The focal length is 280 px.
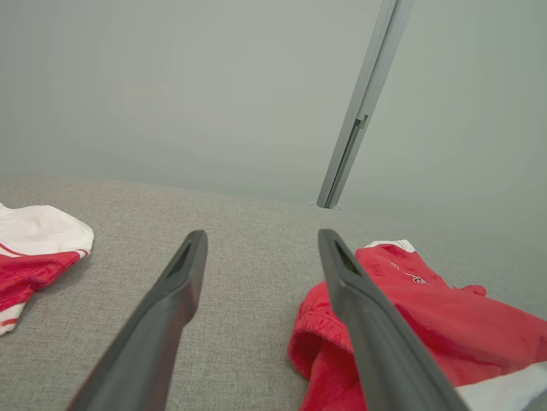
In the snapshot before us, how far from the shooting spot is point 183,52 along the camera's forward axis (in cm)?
60.0

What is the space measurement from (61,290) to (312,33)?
0.643 meters

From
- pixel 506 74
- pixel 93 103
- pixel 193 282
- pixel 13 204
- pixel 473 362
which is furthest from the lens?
pixel 506 74

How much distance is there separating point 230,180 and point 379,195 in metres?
0.435

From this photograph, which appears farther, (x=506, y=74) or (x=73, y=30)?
(x=506, y=74)

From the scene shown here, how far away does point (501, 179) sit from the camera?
0.831 metres

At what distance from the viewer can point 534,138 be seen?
2.550 ft

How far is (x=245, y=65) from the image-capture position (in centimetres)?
62.6

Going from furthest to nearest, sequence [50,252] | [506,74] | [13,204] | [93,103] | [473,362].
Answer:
[506,74] → [93,103] → [13,204] → [50,252] → [473,362]

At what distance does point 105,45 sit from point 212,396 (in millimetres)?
683

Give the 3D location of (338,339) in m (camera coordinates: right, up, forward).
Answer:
(0.040, -0.082, 0.166)

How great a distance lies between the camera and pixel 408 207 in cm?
85.5

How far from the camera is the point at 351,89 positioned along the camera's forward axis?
67.5 centimetres

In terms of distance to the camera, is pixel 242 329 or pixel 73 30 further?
pixel 73 30

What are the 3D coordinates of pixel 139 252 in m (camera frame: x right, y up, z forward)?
(-0.133, -0.047, 0.273)

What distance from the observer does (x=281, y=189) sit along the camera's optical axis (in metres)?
0.776

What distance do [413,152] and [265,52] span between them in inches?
18.38

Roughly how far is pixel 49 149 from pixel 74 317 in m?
0.638

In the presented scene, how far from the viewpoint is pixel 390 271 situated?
0.917 feet

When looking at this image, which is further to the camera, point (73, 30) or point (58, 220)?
point (73, 30)

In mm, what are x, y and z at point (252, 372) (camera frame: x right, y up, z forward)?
(-15, -119, 192)

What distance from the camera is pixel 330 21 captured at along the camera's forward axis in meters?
0.605

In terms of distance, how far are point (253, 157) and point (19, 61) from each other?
54.0 cm
